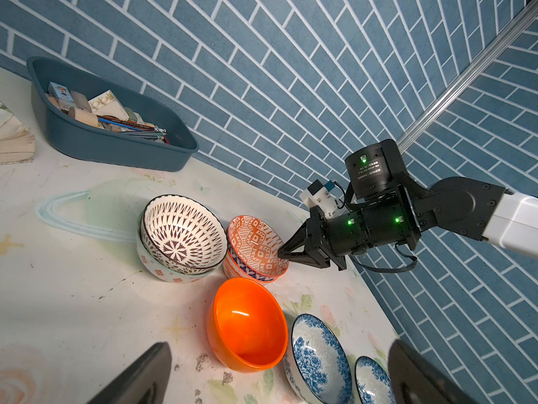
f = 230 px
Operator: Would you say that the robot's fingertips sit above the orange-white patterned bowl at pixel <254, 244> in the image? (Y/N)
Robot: N
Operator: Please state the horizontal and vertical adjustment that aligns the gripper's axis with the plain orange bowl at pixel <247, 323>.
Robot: left 0.043 m; down 0.184 m
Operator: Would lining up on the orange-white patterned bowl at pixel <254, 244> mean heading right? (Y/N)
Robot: N
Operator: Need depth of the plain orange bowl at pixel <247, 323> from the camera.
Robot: approximately 0.322 m
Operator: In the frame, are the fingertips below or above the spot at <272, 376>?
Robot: above
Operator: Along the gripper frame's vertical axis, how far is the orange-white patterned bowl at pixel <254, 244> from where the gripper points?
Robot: down 0.137 m
